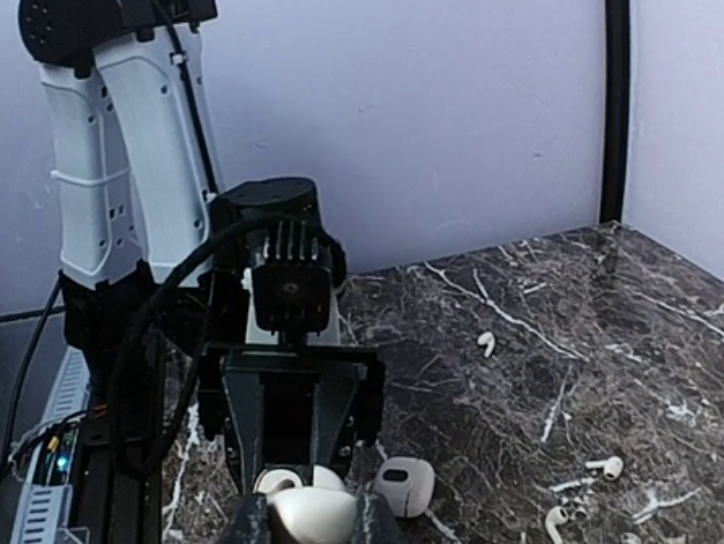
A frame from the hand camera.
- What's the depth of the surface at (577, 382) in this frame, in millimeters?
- 516 mm
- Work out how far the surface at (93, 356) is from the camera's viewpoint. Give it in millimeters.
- 489 mm
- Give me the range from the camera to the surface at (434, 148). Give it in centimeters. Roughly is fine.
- 77 cm
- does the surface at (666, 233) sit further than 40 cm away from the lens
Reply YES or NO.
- YES
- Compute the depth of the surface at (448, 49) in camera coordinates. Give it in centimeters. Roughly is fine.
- 72 cm
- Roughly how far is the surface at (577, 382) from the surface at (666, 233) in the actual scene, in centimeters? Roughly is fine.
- 41 cm
